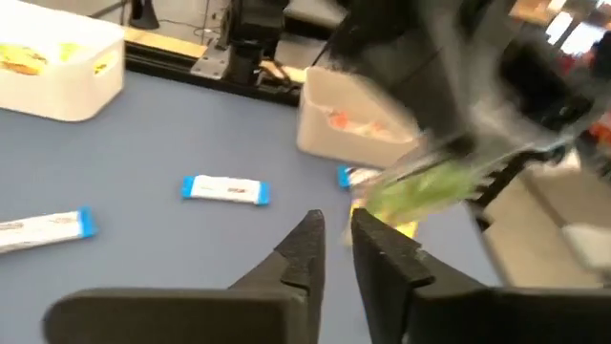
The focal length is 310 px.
What depth does the camera see the white bin at (x=60, y=89) at?
Roughly 0.346 m.
Work out how far left or right the slim blue-and-white candy bar at (x=202, y=186) is from the claw.
Best guess: 0.128 m left.
What left-right shift would put the TCP in line with the white bin at (x=60, y=89)?
Maybe 0.291 m left.
